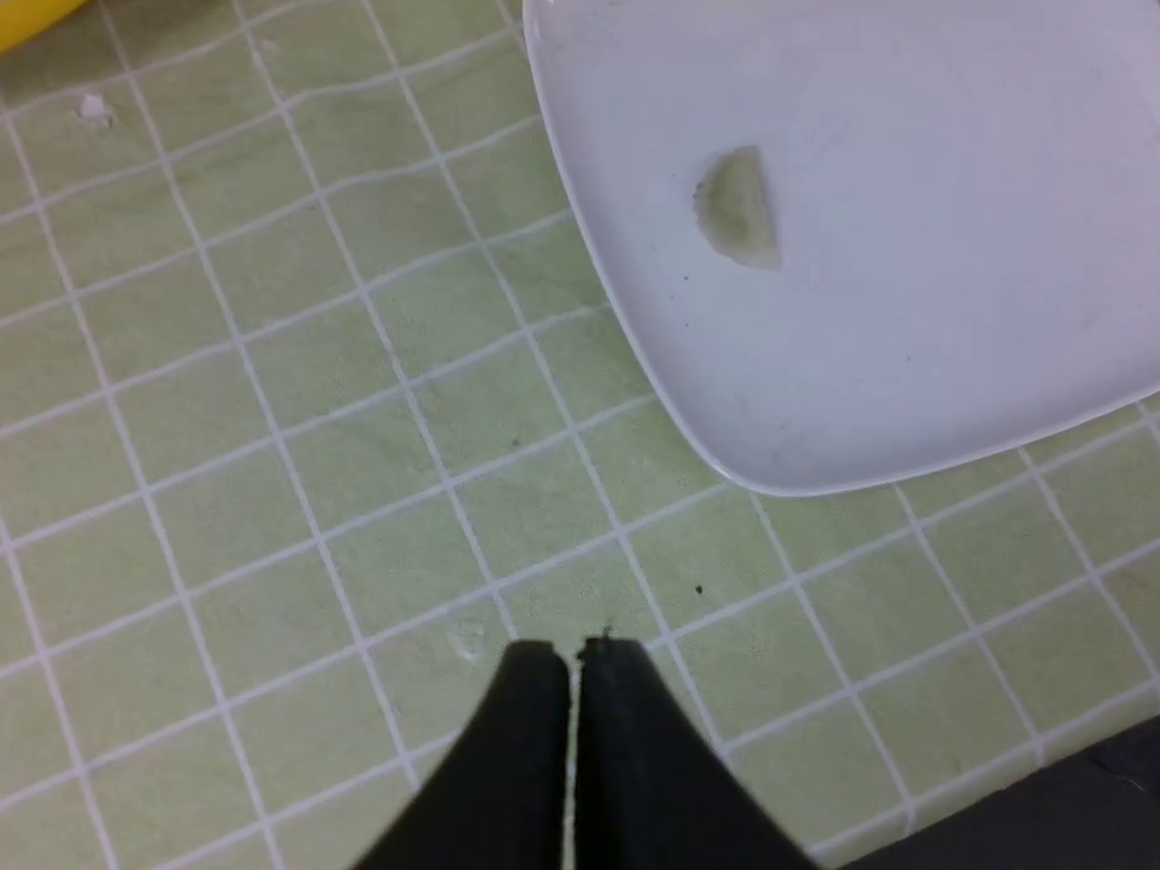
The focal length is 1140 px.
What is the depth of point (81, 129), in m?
0.432
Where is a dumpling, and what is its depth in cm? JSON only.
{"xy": [729, 196], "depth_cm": 42.5}
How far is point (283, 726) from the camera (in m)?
0.374
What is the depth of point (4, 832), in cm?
36.3
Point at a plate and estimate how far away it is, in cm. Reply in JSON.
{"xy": [1038, 238], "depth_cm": 42.4}
